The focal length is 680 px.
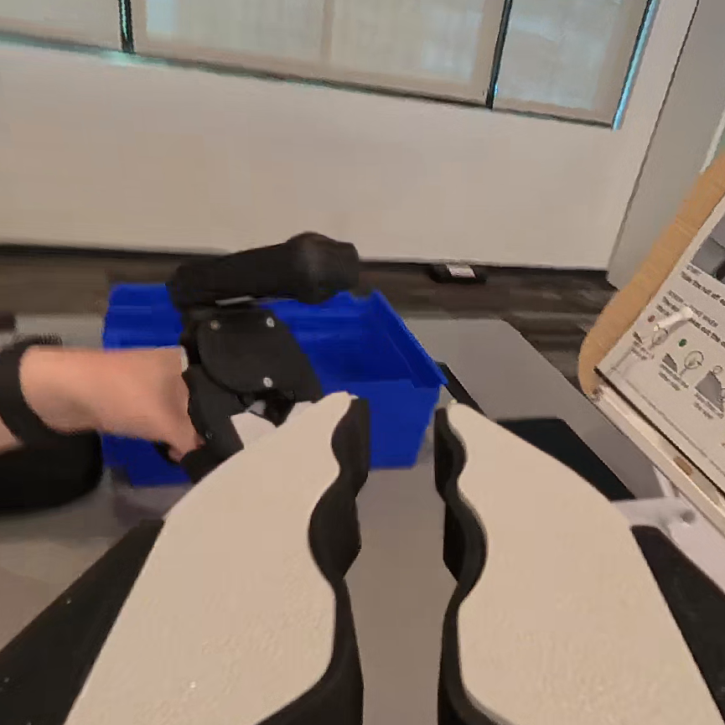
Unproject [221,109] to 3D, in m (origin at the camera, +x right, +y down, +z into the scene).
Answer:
(-0.545, -0.965, 2.909)

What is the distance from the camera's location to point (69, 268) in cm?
288.4

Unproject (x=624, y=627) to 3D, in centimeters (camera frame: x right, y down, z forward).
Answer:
(3.0, 3.1, 7.3)

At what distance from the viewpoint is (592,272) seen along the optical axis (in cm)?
394.3

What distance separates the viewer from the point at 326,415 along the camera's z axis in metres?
0.118

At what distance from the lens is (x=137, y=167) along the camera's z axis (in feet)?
9.537

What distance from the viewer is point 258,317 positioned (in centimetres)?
41.2

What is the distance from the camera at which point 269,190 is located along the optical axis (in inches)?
122.04

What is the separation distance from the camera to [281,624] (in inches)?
2.94

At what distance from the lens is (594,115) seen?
349.6 centimetres

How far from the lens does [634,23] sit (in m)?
3.358

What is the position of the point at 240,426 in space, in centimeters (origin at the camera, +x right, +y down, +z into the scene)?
(-6.6, 3.8, 37.3)
